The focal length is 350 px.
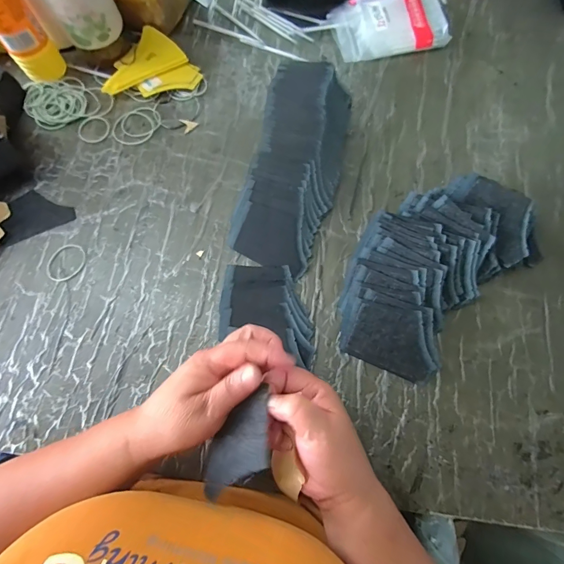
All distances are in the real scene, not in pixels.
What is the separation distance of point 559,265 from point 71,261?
604 mm

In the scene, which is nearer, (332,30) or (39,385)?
(39,385)

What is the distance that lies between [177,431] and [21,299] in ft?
0.942

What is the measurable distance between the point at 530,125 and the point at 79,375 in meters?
0.664

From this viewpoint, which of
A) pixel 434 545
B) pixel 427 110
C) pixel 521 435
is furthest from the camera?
pixel 427 110

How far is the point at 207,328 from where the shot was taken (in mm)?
408

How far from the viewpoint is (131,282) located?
1.394ft

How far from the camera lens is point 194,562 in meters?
0.215

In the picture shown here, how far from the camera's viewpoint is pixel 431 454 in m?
0.363

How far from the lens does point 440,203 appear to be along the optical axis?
39.4 centimetres

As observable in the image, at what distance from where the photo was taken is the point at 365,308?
38.8 cm

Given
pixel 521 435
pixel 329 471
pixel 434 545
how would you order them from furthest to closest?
pixel 434 545 > pixel 521 435 > pixel 329 471

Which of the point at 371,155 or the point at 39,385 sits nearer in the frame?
the point at 39,385

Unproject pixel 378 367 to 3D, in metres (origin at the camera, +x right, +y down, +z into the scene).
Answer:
(0.110, 0.097, 0.391)

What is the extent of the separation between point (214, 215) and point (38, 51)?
0.320 meters

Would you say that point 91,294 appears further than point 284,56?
No

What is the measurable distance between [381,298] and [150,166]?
1.132ft

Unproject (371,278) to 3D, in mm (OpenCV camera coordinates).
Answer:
(103, -4, 394)

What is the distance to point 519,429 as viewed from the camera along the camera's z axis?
0.369m

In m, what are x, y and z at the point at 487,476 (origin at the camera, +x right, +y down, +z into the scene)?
(0.214, 0.201, 0.356)

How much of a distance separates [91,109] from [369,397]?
0.530m

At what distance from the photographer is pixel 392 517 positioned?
0.271 m

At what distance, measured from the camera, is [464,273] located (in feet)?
1.278
